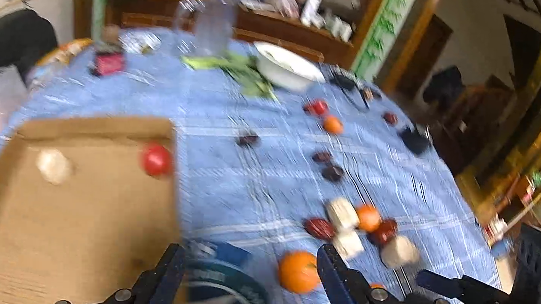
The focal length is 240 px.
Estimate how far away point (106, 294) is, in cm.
13.7
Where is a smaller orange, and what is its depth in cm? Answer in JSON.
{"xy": [332, 123], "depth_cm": 36.3}
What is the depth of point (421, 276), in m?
0.18
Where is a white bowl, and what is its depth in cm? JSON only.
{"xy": [287, 70], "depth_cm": 37.9}
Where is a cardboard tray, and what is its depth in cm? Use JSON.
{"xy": [77, 240], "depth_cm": 15.3}
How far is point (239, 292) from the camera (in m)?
0.17
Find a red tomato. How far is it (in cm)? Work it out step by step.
Pixel: (156, 156)
Edges: (157, 143), (157, 176)
Apparent size = 176 − 143 = 33 px
Physical size ≈ 3.1 cm
Distance from the camera = focal length × physical size / apparent size = 240 × 3.1 / 33 = 22.5 cm
